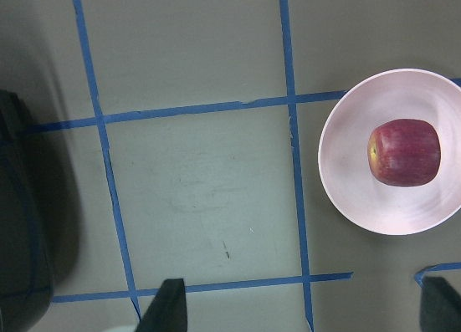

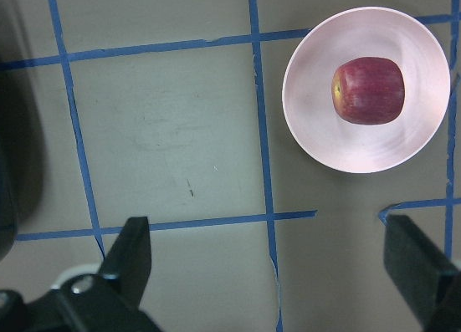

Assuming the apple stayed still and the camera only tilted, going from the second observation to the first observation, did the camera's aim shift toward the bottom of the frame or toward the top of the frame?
Toward the top of the frame.
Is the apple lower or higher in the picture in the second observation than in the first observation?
Higher.
